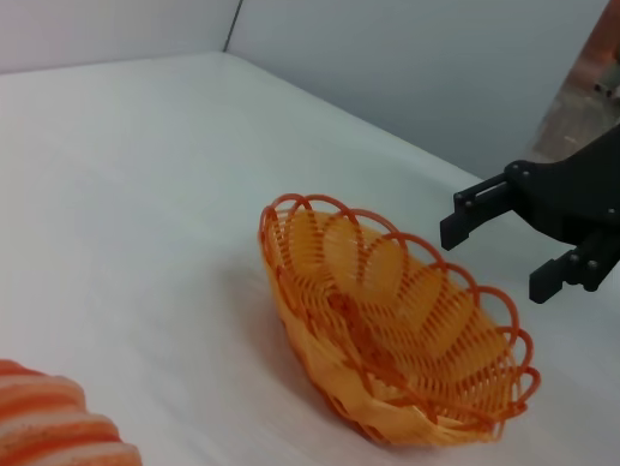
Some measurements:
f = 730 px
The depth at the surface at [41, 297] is 32.6 cm.
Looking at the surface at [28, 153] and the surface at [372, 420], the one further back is the surface at [28, 153].
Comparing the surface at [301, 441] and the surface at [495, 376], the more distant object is the surface at [495, 376].
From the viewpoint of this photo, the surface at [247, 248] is 44.3 cm away.
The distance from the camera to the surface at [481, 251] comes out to 59.4 cm.
